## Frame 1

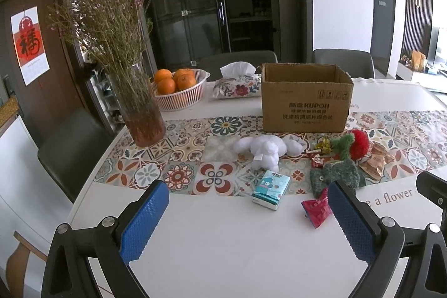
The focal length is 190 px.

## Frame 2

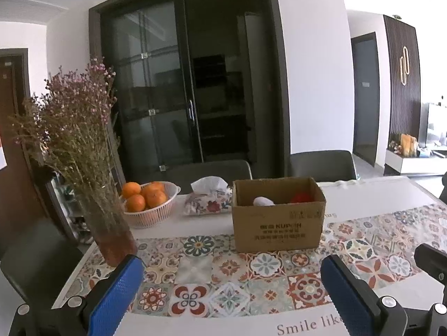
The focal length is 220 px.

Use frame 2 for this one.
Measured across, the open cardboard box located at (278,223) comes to 9.1in.
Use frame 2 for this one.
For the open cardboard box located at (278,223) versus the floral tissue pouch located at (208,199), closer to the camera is the open cardboard box.
